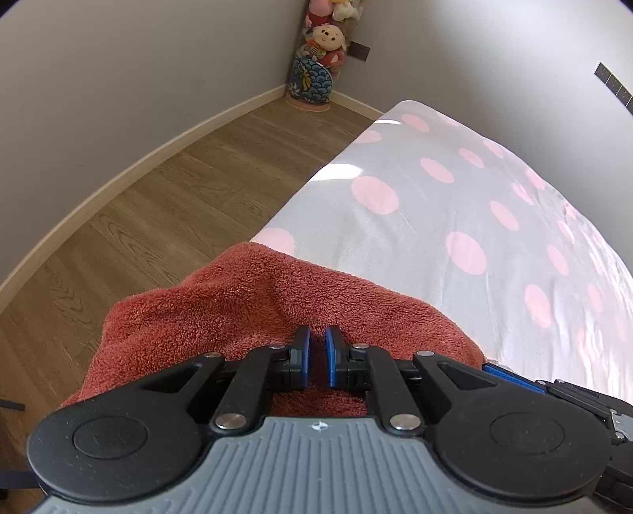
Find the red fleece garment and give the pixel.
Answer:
(246, 301)

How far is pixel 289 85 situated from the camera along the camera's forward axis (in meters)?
1.427

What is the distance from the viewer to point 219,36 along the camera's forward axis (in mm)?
849

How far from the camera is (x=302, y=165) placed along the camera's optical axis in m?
1.155

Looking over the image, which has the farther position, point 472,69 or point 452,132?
point 472,69

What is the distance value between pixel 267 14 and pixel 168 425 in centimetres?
141.8

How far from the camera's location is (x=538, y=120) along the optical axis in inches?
41.78

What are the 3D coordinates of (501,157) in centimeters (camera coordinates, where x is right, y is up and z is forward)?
(47.8, 26.1, 63.2)

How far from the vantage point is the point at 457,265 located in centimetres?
34.9

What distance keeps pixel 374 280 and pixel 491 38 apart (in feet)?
4.774

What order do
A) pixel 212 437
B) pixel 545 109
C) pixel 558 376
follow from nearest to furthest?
pixel 212 437
pixel 558 376
pixel 545 109

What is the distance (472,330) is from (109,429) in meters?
0.337

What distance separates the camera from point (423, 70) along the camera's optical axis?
1232mm

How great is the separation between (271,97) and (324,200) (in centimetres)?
131.8

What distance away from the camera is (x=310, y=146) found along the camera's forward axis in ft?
4.095

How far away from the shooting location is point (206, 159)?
3.459ft

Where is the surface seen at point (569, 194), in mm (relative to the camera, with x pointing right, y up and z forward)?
(1379, 357, 1165)

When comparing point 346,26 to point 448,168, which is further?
point 346,26
